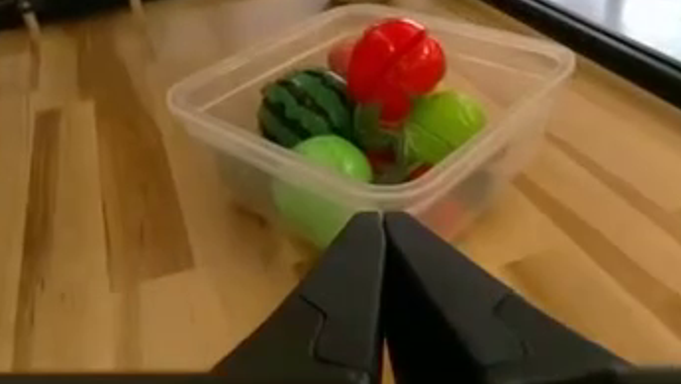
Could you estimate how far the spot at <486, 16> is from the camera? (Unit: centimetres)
58 centimetres.

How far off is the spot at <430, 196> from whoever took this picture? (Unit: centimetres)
26 centimetres.

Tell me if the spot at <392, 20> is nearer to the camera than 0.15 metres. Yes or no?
No.

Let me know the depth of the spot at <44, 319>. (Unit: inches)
12 inches.

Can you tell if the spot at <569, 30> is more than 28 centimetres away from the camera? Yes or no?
Yes.

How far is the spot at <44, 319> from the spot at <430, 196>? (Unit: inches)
8 inches.

